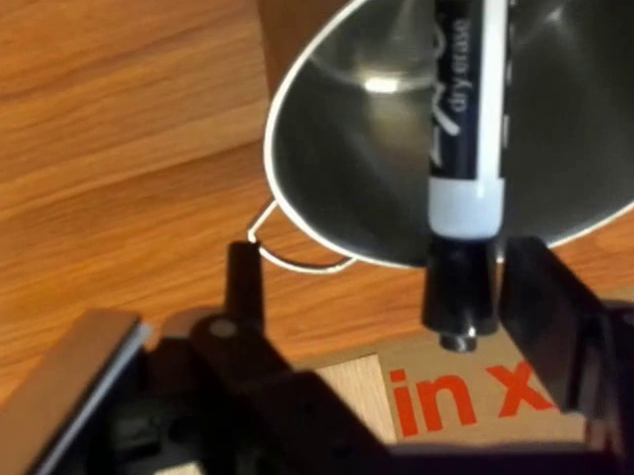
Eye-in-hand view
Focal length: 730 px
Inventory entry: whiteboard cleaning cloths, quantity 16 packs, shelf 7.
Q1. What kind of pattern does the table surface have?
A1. Wood grain

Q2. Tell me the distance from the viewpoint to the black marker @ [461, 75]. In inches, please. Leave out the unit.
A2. 5.9

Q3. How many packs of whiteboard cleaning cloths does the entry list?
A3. The entry lists 16 packs of whiteboard cleaning cloths.

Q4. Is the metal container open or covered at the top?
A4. Open

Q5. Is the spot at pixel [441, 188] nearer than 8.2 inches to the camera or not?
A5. Yes

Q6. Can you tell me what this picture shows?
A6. A dry erase marker is next to black gripper fingers, over an open metal container on a wood-grain surface, with cardboard bearing red lettering nearby.

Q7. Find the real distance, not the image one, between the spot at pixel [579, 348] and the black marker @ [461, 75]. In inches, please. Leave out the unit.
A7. 2.3

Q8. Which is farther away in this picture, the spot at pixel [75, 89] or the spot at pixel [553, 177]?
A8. spot at pixel [75, 89]

